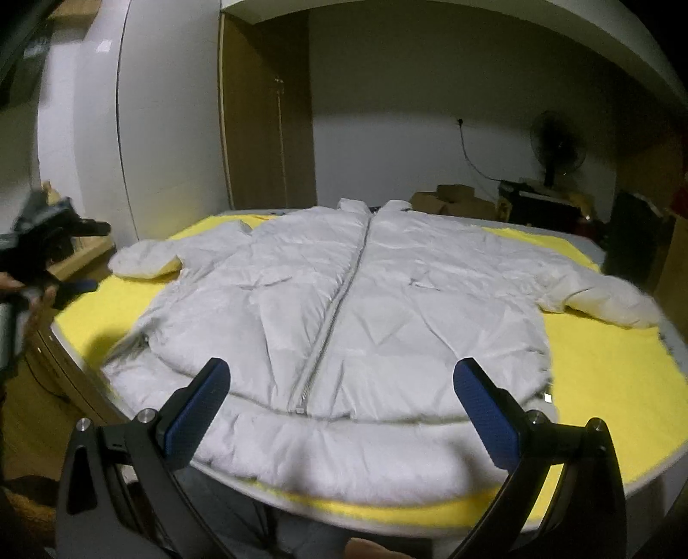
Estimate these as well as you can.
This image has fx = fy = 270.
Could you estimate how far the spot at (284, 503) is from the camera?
14.5 centimetres
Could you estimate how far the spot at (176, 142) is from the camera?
67.8 centimetres
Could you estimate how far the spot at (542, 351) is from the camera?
20.1 centimetres
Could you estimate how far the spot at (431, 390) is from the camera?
18.7 centimetres
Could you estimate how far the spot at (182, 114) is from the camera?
65.9 centimetres
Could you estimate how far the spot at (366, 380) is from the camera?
21.4 centimetres
